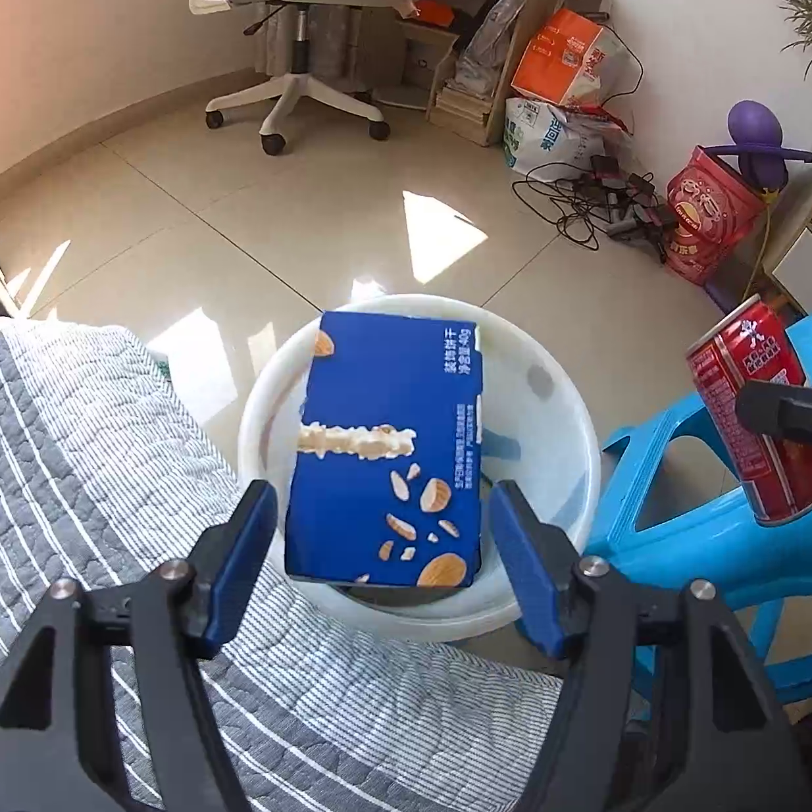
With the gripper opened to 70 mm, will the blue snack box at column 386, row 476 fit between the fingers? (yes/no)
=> Yes.
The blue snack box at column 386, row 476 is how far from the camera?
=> About 112 mm from the camera.
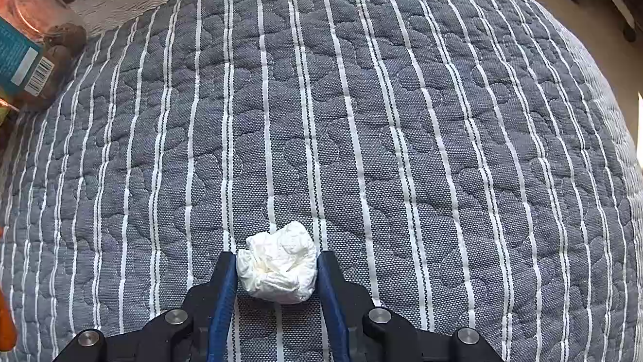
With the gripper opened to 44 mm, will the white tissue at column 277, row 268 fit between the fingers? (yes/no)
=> Yes.
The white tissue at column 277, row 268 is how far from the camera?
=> About 113 mm from the camera.
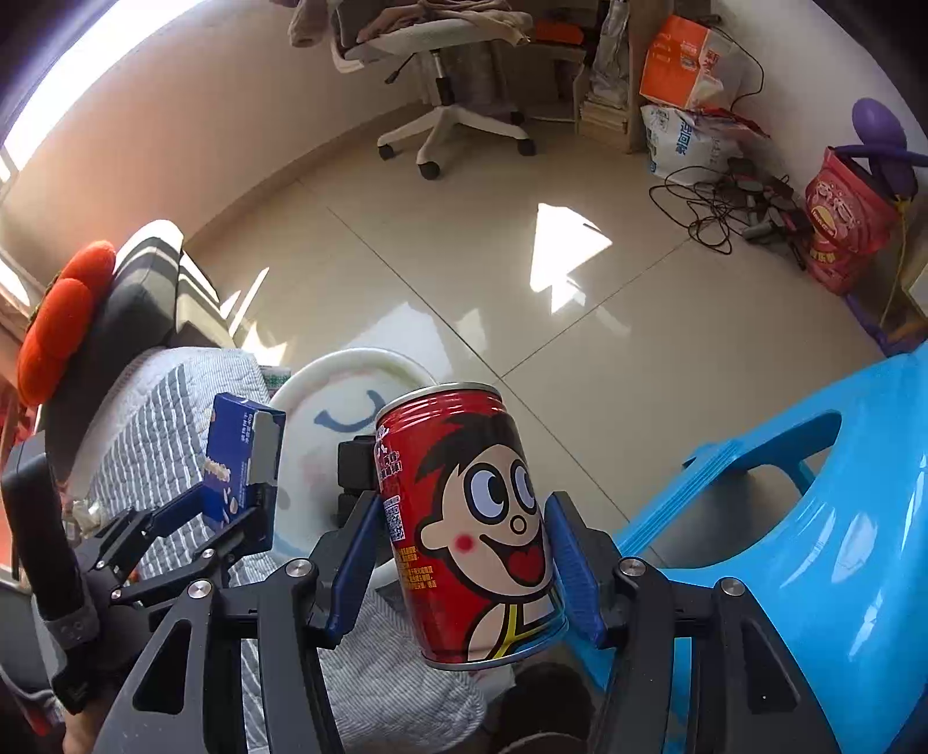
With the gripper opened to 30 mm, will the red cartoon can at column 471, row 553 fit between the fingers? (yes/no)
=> No.
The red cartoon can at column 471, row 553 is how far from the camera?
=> About 91 mm from the camera.
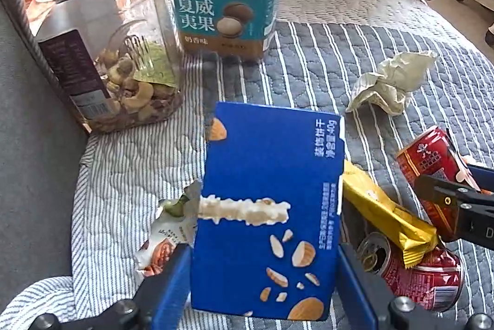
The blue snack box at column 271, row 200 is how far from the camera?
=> About 114 mm from the camera.
